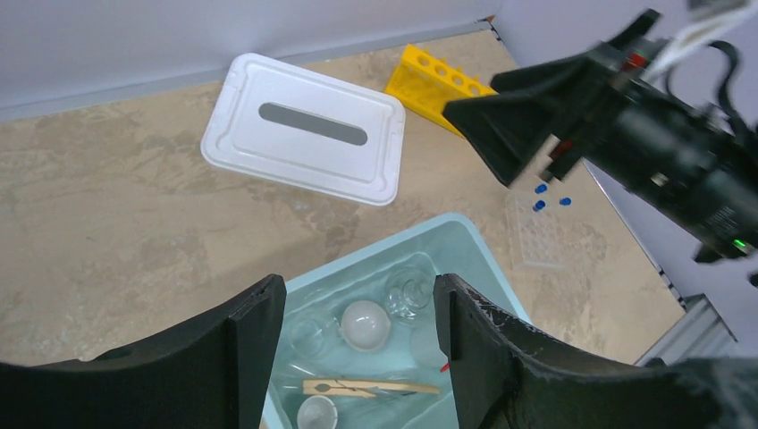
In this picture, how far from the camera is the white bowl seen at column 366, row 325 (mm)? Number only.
496
